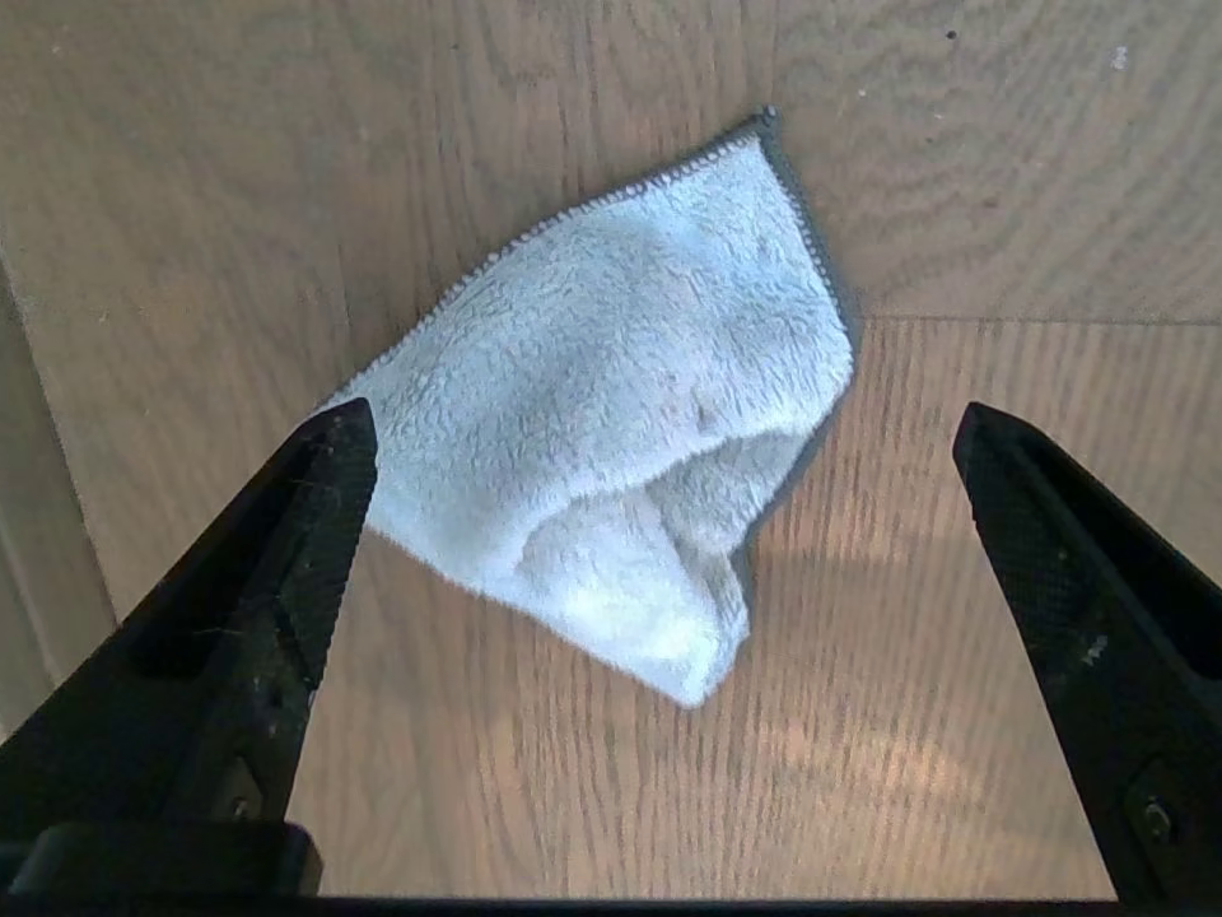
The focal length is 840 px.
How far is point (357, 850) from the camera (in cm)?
36.4
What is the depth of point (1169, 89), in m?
0.20
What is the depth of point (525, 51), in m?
0.21
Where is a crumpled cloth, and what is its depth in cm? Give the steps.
Pixel: (625, 471)
Endpoints: (495, 599), (748, 125)
Size in pixels = √((748 − 495)² + (599 − 125)²) = 537 px
Physical size ≈ 13.6 cm
Depth = focal length × physical size ÷ size in pixels = 840 × 13.6 ÷ 537 = 21.3 cm
